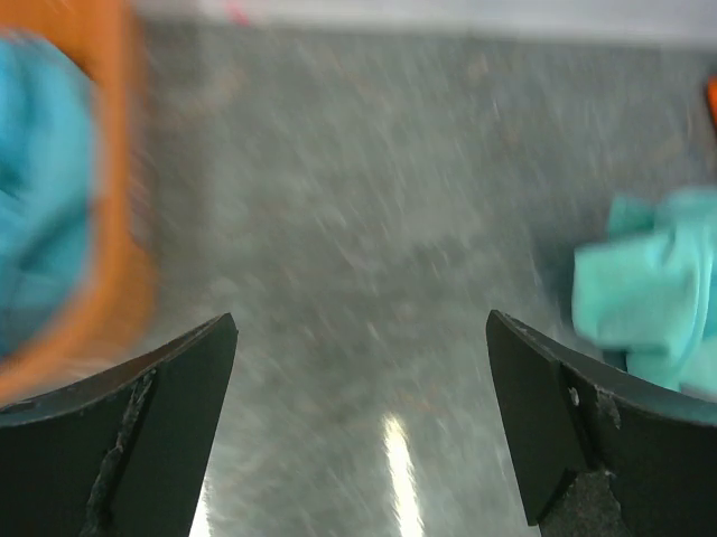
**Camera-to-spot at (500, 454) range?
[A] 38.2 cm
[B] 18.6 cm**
A

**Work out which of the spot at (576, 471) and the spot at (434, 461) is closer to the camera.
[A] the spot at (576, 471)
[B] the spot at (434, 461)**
A

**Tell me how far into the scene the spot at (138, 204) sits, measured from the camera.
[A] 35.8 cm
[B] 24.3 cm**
A

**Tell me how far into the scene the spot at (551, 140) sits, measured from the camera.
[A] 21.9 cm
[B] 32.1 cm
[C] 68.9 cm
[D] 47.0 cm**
D

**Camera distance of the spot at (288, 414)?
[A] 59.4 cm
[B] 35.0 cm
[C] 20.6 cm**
B

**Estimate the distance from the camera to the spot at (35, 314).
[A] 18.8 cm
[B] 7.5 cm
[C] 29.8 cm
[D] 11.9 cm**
C

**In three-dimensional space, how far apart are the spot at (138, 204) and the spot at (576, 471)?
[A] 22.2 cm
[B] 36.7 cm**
B

